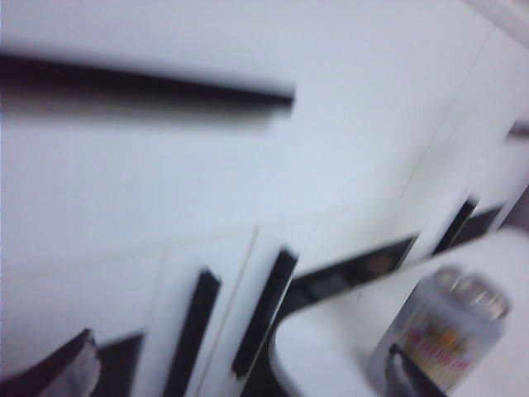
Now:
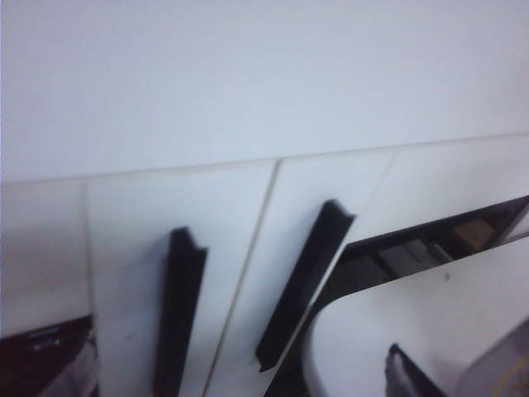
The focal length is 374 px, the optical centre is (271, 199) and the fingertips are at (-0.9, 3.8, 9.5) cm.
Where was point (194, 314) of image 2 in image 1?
[204, 330]
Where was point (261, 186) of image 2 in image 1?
[248, 240]
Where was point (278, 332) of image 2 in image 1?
[250, 346]
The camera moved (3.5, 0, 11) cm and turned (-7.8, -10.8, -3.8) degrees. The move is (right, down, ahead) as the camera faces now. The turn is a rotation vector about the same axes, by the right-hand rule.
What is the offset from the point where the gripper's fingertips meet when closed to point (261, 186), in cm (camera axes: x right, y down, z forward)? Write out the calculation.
Same point in image 1: (248, 240)
Lens distortion: small
Without the rotation = (248, 240) rotated by (7.8, 10.8, 3.8) degrees = (318, 190)
Parallax in x = 318 − 261 = 57 px
Pixels from centre = 318 − 271 = 47 px
Depth = (focal length × move right − pixels from centre × move ahead) ÷ parallax = (374 × 3.5 − 47 × 11) ÷ 57 = (1309 − 517) ÷ 57 = 792 ÷ 57 = 13.9 cm
Right of the camera = (x − centre x) × depth ÷ focal length = (261 − 271) × 13.9 ÷ 374 = -0.4 cm
Down from the camera = (y − centre y) × depth ÷ focal length = (186 − 199) × 13.9 ÷ 374 = -0.5 cm
Offset = (right, down, depth) − fingertips = (-0.4, -0.5, 13.9) − (-0.9, 3.8, 9.5) = (0.5, -4.3, 4.4) cm
Between the fingers? no
